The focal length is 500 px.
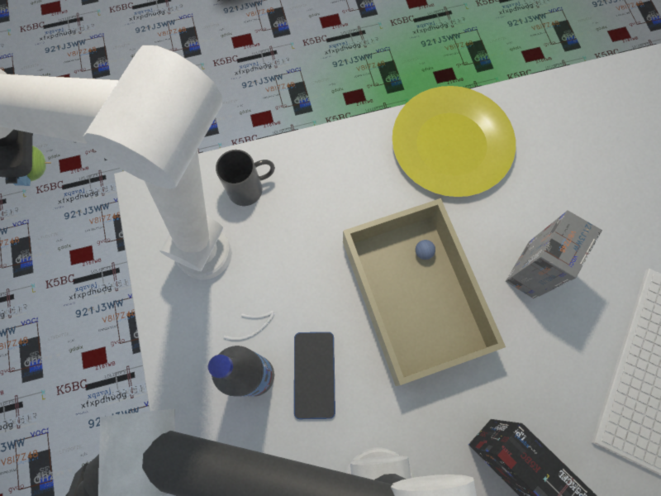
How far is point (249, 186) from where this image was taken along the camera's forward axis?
97.4cm

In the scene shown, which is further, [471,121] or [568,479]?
[471,121]

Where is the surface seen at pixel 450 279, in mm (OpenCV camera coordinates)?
(239, 63, 998)

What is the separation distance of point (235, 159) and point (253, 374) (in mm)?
446

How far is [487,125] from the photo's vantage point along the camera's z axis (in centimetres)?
109.0

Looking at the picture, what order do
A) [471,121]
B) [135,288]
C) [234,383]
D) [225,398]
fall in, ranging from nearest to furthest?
[234,383], [225,398], [135,288], [471,121]

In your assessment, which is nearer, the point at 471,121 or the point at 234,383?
the point at 234,383

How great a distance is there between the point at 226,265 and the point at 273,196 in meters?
0.177

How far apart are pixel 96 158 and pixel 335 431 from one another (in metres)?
1.458

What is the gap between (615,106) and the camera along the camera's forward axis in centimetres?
110.9

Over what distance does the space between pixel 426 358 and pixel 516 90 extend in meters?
0.631

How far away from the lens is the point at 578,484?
742 millimetres

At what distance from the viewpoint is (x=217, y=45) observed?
200.6 cm

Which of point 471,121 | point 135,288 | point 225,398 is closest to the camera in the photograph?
point 225,398

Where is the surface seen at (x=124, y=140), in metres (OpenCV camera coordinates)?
(-0.159, -0.083, 0.388)

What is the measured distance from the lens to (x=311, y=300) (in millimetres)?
992

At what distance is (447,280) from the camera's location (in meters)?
0.998

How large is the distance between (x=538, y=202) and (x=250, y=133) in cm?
116.8

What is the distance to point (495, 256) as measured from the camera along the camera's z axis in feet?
3.327

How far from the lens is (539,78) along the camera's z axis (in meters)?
1.132

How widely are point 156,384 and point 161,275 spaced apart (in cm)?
21.2

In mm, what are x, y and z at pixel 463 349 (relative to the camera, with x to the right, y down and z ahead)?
(253, 193, 959)
